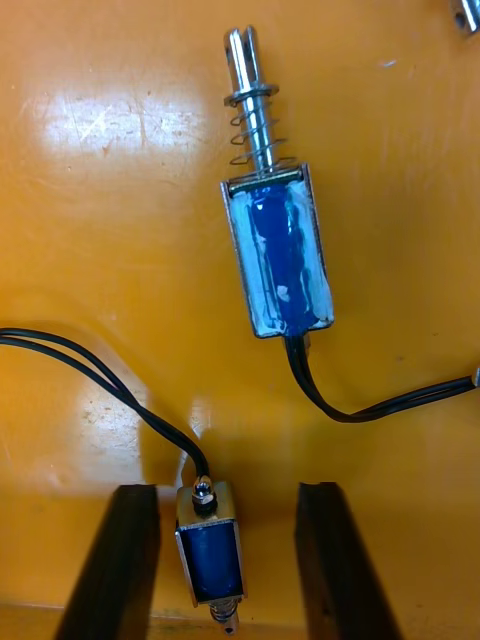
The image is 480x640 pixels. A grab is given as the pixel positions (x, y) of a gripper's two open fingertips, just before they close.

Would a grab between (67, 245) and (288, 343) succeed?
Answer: No

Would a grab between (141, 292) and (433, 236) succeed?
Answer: Yes

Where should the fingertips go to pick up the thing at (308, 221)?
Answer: [[191, 292], [376, 243]]

